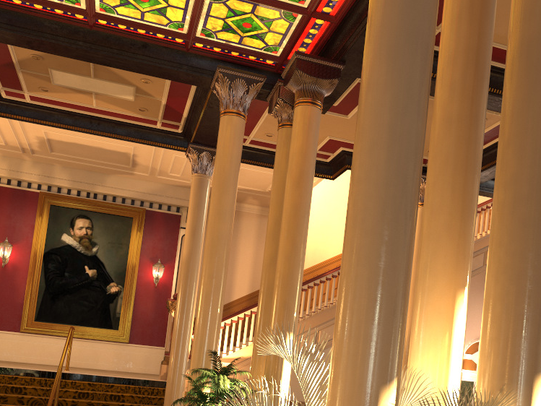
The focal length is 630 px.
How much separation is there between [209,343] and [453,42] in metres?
5.16

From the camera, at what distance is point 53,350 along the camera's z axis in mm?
15178

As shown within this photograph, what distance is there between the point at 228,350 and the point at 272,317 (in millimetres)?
8719

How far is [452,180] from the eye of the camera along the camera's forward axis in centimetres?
407

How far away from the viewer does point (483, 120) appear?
167 inches

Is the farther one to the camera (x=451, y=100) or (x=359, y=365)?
(x=451, y=100)

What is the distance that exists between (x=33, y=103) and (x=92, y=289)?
18.0 feet

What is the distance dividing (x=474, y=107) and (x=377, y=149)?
1.43 meters

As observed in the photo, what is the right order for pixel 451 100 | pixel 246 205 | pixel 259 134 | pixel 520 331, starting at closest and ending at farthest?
pixel 520 331
pixel 451 100
pixel 259 134
pixel 246 205

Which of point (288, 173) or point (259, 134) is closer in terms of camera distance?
point (288, 173)

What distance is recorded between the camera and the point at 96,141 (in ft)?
45.4

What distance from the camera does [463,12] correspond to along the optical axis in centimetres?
437

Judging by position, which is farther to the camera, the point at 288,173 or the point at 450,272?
the point at 288,173

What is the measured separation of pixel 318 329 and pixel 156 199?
18.6ft

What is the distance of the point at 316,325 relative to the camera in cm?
1320

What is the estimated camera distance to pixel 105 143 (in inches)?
546

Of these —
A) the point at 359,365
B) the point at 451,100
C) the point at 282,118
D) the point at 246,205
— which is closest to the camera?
the point at 359,365

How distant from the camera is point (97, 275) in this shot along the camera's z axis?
15.8 meters

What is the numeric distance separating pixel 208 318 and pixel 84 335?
8.27 metres

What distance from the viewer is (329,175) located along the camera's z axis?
514 inches

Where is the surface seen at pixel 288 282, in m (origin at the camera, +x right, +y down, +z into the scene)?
(0.23, 0.98, 7.74)

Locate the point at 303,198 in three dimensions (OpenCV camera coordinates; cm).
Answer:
(41, -5, 803)

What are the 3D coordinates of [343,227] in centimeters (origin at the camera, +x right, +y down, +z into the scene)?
(208, 71, 1799)
